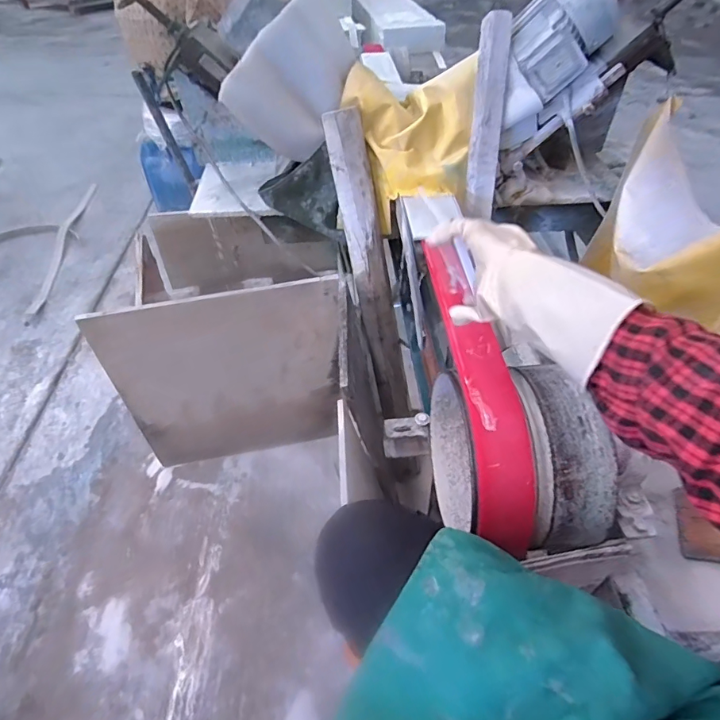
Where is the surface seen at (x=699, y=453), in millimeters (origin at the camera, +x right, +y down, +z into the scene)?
(212, 58, 291)

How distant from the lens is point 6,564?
1.172 metres

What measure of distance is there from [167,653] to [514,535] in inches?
35.93

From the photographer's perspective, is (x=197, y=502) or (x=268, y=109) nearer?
(x=268, y=109)

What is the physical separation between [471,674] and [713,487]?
0.242 m

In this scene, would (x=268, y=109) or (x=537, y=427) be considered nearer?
(x=537, y=427)

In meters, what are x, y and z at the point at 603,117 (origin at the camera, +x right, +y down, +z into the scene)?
(0.621, -0.620, 1.155)

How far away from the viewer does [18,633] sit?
1.082 metres

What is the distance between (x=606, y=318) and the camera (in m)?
0.351

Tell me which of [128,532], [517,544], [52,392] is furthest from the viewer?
[52,392]

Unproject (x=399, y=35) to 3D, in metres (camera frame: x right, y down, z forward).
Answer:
(0.180, -1.480, 2.042)

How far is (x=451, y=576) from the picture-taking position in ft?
1.350

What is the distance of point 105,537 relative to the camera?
4.021 ft

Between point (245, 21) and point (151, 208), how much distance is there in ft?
5.325

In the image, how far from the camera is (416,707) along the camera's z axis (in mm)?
414

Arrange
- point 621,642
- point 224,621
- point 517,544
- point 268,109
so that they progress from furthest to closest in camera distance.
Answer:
point 224,621 > point 268,109 > point 517,544 > point 621,642

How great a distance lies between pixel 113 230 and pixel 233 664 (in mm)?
1935

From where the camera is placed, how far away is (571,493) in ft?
1.892

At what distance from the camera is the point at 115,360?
1033mm

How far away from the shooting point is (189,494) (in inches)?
51.58

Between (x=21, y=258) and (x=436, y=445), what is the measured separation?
2112 mm

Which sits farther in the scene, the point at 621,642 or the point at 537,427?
the point at 537,427

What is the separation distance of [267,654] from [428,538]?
0.847m
